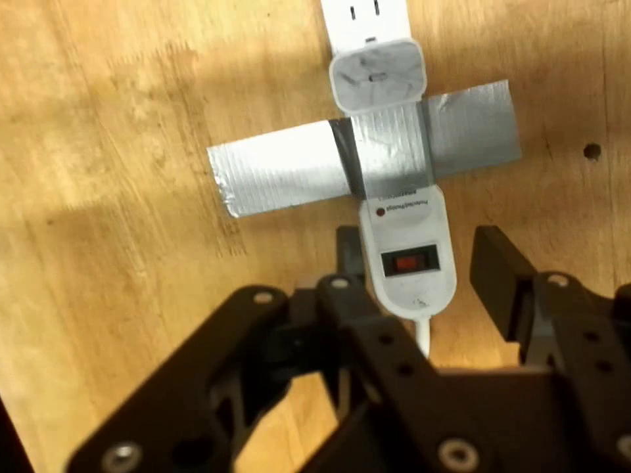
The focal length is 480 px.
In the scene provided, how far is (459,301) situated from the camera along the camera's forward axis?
315 millimetres

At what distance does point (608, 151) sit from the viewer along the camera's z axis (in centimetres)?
27.8

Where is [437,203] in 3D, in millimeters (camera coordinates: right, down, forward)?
(70, -19, 272)

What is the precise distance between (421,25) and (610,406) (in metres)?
0.252

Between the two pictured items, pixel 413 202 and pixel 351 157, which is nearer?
pixel 413 202

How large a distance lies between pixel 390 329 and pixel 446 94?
22.2cm

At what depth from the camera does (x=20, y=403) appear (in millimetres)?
386

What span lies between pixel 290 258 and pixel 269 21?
0.481ft

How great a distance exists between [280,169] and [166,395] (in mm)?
234

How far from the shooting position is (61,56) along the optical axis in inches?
12.18

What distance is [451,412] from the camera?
7.3 centimetres

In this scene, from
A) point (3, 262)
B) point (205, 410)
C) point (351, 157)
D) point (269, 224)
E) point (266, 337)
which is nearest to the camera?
point (205, 410)

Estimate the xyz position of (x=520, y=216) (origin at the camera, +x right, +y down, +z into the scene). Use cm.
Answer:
(12.8, -1.3, 29.5)

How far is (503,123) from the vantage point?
282 mm

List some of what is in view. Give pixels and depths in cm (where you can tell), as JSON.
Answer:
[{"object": "switch", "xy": [408, 262], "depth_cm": 28.0}, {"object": "extension cable", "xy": [417, 292]}, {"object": "free socket", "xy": [364, 22], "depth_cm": 25.4}, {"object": "charging adaptor", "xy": [378, 75], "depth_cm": 25.9}]

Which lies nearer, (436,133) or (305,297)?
(305,297)

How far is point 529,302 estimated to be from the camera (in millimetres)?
123

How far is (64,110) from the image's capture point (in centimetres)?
31.8
